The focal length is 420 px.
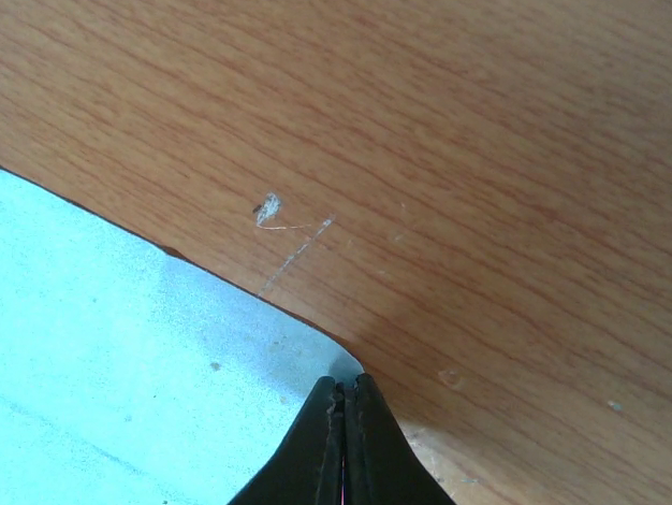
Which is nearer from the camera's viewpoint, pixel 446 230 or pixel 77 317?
pixel 446 230

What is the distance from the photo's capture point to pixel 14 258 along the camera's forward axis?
0.109m

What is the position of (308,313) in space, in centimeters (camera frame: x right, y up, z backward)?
(-0.6, -1.4, -9.6)

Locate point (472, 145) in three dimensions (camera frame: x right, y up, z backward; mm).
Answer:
(27, 21, -82)

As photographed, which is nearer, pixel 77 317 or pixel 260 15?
pixel 260 15

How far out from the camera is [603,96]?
0.250ft

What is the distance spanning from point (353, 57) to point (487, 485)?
0.322 ft

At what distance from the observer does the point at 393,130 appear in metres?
0.085

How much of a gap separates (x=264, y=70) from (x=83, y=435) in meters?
0.108

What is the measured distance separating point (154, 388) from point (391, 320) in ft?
0.210

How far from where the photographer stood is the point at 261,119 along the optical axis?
0.294 feet

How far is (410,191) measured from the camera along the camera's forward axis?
0.283 feet

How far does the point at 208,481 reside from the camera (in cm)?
11.0

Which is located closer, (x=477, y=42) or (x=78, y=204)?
(x=477, y=42)

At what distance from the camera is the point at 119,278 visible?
104 millimetres

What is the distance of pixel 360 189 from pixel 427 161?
0.015m

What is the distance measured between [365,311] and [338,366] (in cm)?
1.5

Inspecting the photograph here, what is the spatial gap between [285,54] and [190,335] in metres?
0.068

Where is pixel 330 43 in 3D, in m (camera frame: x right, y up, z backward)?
(-0.001, 0.042, -0.084)

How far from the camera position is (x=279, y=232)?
3.68 inches

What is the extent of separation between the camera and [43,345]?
11.3cm
